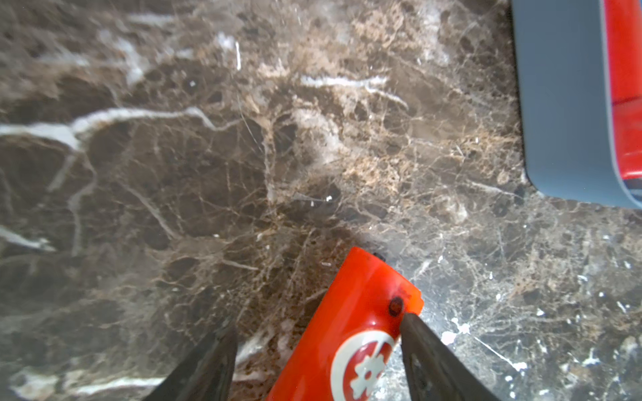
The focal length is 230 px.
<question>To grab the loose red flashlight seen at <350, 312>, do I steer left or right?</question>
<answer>Right</answer>
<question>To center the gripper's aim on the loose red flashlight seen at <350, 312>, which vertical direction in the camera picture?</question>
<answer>Up</answer>
